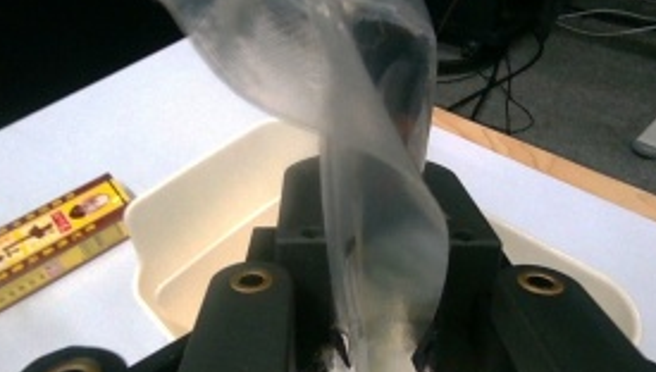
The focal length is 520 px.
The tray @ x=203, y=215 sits 0.325 m from the camera.
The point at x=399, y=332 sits 0.082 m from the camera.
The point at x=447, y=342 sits 0.083 m from the camera.
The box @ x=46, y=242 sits 0.371 m from the camera.
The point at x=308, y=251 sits 0.078 m from the camera.
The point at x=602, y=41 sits 1.729 m from the camera.
